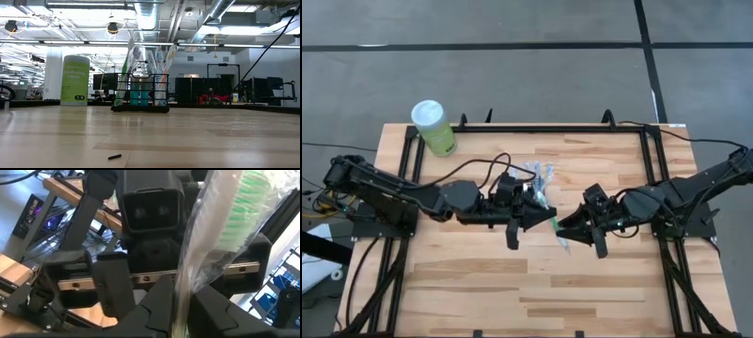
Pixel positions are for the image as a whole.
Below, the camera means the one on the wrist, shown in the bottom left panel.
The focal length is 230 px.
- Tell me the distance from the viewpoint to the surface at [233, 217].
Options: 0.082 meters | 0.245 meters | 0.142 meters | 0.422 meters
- 0.082 meters
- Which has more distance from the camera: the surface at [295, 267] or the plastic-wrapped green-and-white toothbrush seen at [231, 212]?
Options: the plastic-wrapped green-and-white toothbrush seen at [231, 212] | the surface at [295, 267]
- the surface at [295, 267]
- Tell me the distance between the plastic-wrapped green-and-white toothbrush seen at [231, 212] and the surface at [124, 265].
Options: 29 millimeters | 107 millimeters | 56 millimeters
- 107 millimeters
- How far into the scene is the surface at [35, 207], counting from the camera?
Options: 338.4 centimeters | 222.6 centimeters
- 222.6 centimeters
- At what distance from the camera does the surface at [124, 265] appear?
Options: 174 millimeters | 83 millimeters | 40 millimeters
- 174 millimeters
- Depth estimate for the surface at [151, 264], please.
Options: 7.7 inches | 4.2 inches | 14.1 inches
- 7.7 inches
